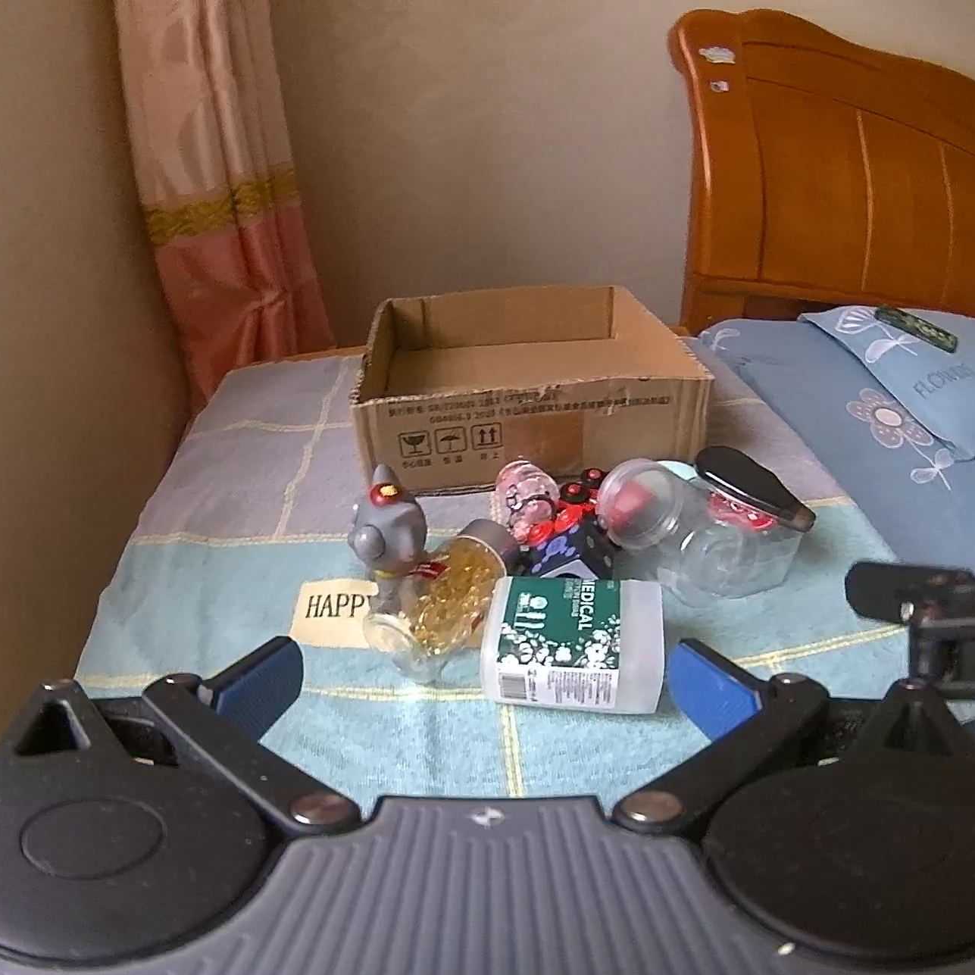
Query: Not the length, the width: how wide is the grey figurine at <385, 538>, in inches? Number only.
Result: 1.7
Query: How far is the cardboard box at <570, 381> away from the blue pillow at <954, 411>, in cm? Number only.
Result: 66.8
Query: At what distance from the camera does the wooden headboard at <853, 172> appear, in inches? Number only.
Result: 29.9
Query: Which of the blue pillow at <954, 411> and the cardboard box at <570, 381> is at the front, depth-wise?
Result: cardboard box
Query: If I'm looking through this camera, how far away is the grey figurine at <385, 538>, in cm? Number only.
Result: 28.9
